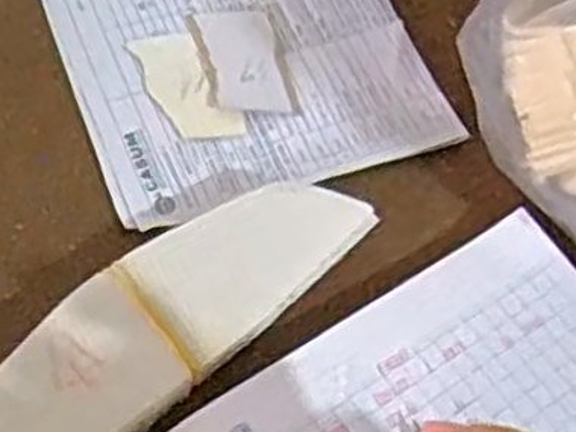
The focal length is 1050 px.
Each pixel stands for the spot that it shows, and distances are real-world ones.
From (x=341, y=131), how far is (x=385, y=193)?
32 mm

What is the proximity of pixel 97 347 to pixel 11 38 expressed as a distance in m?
0.150

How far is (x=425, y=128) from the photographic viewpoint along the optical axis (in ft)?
1.454

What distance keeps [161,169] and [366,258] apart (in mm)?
87

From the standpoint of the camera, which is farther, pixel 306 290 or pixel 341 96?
pixel 341 96

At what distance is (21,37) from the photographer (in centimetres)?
43.1

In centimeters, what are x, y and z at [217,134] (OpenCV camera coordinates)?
(-2.9, -3.3, 42.5)

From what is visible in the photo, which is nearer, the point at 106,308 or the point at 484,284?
the point at 106,308

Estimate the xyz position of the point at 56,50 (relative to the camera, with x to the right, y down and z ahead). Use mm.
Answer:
(-97, -69, 430)

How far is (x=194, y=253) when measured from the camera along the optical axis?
377mm

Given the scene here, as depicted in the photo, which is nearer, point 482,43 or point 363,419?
point 363,419

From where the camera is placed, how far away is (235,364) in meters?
0.374

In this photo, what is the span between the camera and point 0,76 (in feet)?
1.379

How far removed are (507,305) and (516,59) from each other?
9.1 cm

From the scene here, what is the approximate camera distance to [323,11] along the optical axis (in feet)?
1.529

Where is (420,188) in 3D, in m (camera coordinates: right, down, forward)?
(0.053, -0.011, 0.435)

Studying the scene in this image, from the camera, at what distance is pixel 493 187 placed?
0.434 meters

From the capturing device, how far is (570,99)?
0.385m

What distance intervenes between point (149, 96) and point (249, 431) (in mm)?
146

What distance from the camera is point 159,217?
1.320ft

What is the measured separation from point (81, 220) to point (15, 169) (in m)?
0.035
